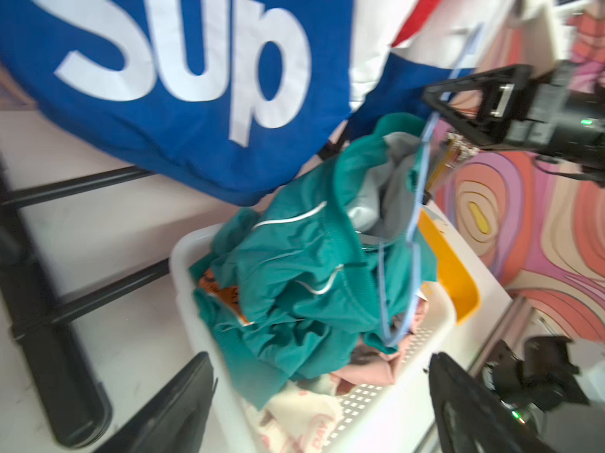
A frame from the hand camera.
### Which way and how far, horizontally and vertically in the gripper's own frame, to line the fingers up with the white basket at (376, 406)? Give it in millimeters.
right by 62 mm, down by 199 mm

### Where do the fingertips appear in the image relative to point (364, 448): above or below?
above

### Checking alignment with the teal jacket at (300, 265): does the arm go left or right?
left

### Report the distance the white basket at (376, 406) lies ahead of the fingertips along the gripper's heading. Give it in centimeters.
about 10 cm

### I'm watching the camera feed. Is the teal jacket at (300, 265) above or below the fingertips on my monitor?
above

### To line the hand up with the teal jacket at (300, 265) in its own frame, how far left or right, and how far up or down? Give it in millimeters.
left by 16 mm, down by 44 mm

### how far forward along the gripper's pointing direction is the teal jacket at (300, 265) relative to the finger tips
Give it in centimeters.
about 12 cm

